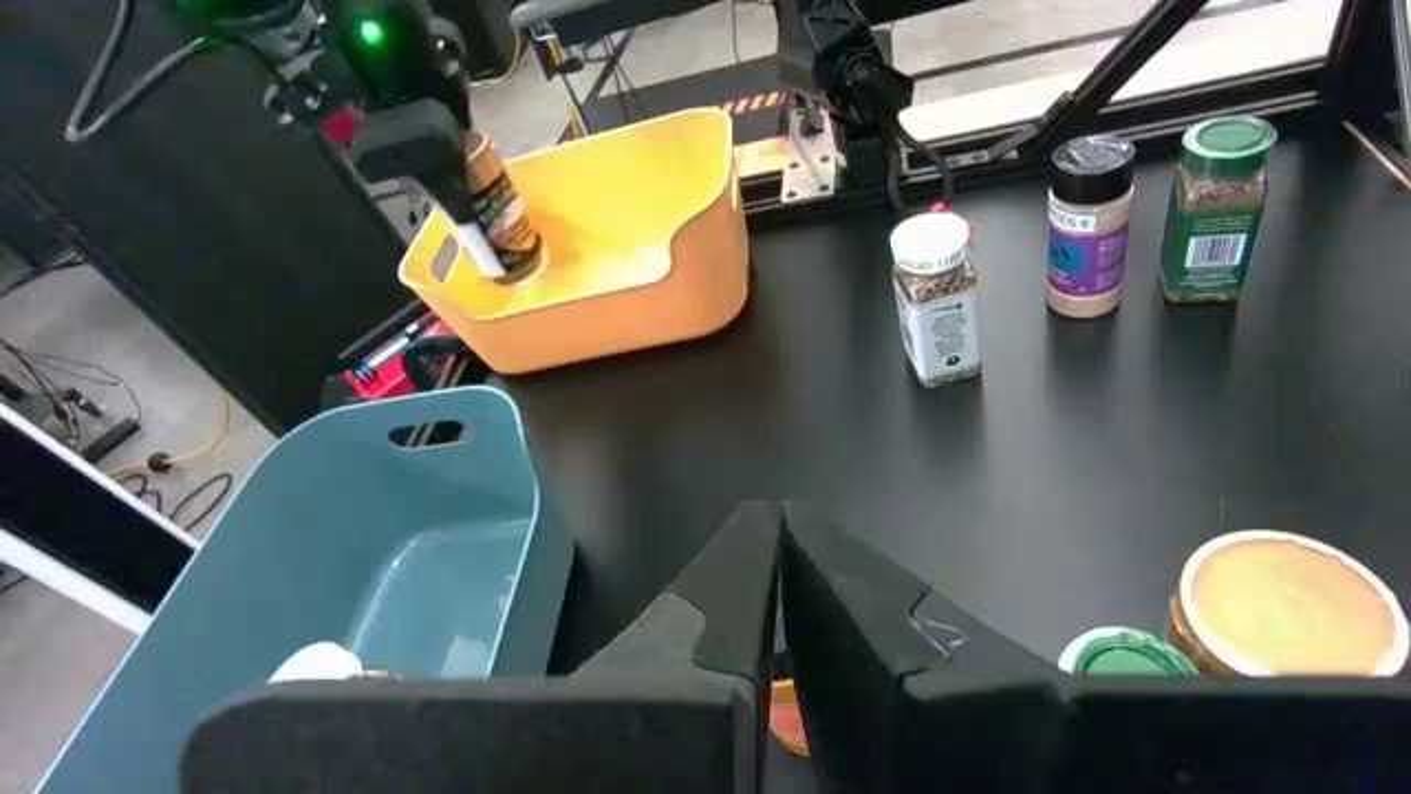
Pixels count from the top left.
Q1. When the green-lidded spice jar near [1222, 184] is spotted before the white-lidded spice jar near [933, 267] during a straight side-to-side glance across the photo, toward which side, right or left, is the glance moving?
A1. left

Q2. Suppose the green-lidded spice jar near [1222, 184] is pushed on its left side, camera view. Does it slide toward the white-lidded spice jar near [933, 267]?
A2. no

